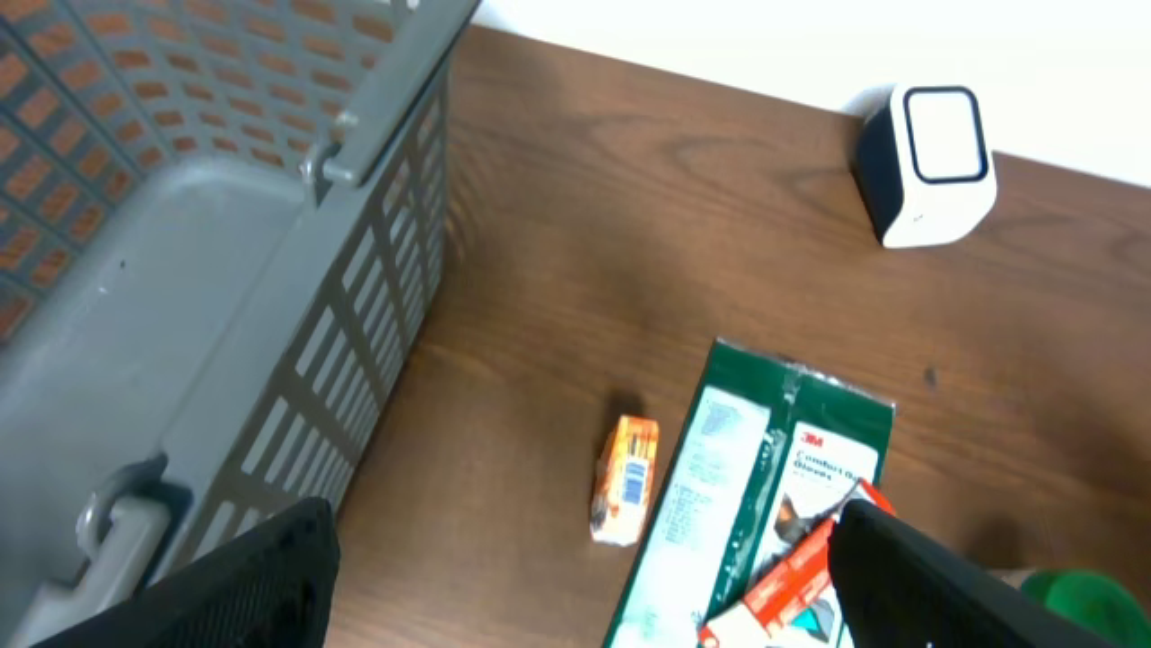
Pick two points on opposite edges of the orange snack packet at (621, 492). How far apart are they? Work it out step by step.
True span ≈ 7.7 cm
Endpoints: (614, 542), (634, 418)
Span in the image = √((634 - 614)² + (542 - 418)²) = 126 px
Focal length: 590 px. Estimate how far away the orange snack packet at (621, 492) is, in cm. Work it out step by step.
Depth = focal length × true span / span in the image = 590 × 7.7 / 126 = 36.1 cm
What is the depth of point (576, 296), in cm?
46.7
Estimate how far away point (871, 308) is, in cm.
49.4
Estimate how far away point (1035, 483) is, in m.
0.447
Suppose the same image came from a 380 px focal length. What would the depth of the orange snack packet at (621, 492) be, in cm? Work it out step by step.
Depth = focal length × true span / span in the image = 380 × 7.7 / 126 = 23.2 cm
